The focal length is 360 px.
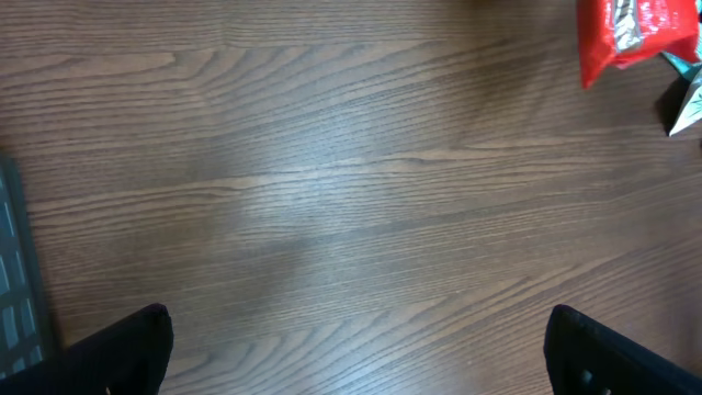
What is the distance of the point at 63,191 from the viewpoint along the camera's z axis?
12.17 inches

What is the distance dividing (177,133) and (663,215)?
0.607 metres

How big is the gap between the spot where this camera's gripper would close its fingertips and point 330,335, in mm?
293

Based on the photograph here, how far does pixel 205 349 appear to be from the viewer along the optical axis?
0.338m

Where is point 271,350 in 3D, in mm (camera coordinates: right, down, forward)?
(-81, 151, 353)

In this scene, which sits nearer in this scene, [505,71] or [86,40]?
[86,40]

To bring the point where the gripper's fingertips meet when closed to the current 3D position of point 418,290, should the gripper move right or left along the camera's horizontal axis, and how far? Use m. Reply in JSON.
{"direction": "right", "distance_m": 0.073}

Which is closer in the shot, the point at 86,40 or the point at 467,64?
the point at 86,40

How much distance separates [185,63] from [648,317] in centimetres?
63.8

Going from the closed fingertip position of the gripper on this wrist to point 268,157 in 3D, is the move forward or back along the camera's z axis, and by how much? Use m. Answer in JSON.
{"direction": "forward", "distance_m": 0.256}

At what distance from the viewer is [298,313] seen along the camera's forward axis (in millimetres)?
359

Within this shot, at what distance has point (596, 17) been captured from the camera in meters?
0.254

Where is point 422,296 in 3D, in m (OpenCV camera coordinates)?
(0.077, 0.108, 0.392)

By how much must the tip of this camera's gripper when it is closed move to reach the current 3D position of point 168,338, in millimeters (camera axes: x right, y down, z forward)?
(-50, 5, 2)

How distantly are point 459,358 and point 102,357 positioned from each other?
40.1 centimetres

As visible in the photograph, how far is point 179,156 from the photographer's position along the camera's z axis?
1.089 ft

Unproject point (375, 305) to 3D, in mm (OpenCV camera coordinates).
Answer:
(24, 114, 379)

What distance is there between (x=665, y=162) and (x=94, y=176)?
2.208 feet

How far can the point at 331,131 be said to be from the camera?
0.366 m

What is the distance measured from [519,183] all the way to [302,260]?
26.8cm

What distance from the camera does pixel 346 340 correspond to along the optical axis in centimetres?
37.1

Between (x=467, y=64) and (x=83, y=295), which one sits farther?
(x=467, y=64)

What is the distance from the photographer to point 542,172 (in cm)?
42.9

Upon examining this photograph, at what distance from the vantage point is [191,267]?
33.5 centimetres

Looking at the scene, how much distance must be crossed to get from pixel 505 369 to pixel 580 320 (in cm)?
40.3
